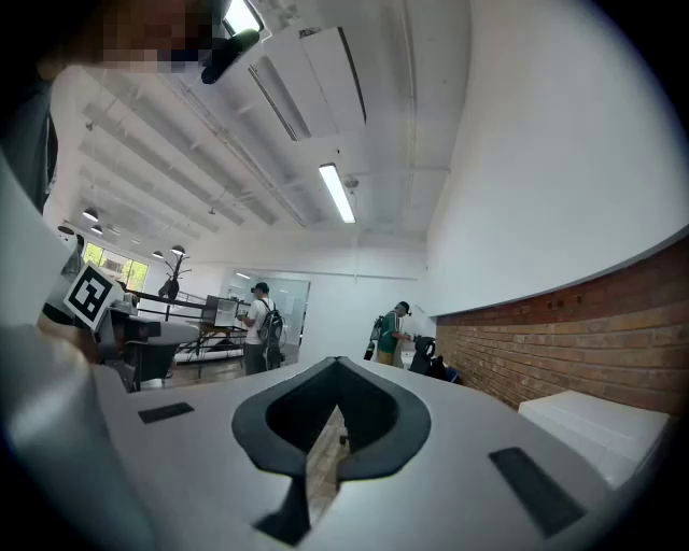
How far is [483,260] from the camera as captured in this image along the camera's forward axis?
3.510 ft

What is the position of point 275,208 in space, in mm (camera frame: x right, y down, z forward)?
(-1772, -1831, 3892)

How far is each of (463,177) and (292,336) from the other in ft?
14.325

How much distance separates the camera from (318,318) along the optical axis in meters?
3.665

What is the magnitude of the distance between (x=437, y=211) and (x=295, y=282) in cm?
361.4

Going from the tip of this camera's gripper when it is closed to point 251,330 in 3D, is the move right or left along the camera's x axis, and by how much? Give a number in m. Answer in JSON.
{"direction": "left", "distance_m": 1.177}

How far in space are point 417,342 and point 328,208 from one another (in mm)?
3222

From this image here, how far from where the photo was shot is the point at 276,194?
10.144 feet

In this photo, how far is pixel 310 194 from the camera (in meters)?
3.118

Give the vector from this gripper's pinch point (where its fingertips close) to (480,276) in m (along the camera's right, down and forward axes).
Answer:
(1.161, -0.068, 1.012)

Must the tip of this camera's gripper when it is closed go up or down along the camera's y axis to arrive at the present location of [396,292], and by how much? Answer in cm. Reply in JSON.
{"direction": "down", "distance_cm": 25.4}

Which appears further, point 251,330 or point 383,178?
point 383,178

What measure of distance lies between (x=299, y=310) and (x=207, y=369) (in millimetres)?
2372

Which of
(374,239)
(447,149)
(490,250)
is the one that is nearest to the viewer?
(490,250)

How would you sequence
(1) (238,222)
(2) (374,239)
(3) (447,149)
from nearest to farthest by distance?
(3) (447,149) → (2) (374,239) → (1) (238,222)

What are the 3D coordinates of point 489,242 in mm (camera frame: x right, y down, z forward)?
(1121, -270, 979)

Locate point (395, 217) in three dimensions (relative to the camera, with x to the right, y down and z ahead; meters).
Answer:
(1.155, -1.307, 3.320)

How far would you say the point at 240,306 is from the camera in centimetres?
300.9

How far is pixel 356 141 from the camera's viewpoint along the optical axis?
178.3cm

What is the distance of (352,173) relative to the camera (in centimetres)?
210.9

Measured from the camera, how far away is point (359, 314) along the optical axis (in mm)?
3429

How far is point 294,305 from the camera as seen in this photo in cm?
401.3

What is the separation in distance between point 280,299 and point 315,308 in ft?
3.730

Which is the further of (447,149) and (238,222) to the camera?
(238,222)

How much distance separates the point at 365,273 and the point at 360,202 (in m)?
1.533

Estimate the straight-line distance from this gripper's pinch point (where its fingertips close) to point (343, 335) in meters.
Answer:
3.486

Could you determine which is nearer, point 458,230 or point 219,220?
point 458,230
